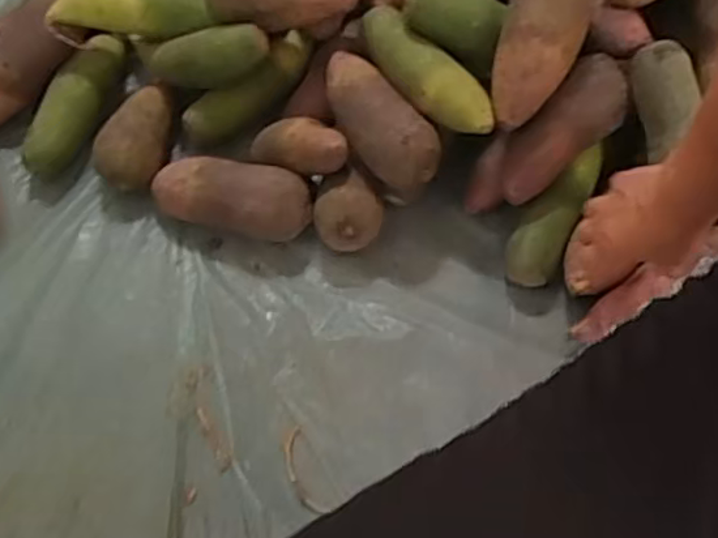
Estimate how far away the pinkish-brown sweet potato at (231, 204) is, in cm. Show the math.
Edge pixels: (153, 179), (311, 212)
True span: about 15.9 cm
Span in pixels = sqrt((311 - 153)^2 + (212 - 179)^2) = 161 px
Focal length: about 720 px
Distance from the camera = focal length * true span / span in pixels = 720 * 15.9 / 161 = 71.1 cm
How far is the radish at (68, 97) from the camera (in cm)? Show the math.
Edge pixels: (109, 34), (38, 176)
True span: about 16.9 cm
Span in pixels = sqrt((109 - 38)^2 + (176 - 34)^2) = 159 px
Distance from the camera = focal length * true span / span in pixels = 720 * 16.9 / 159 = 76.5 cm
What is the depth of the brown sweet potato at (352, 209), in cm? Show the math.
Edge pixels: (346, 165), (346, 252)
True span: about 8.4 cm
Span in pixels = 252 - 165 = 87 px
Distance from the camera = focal length * true span / span in pixels = 720 * 8.4 / 87 = 69.5 cm
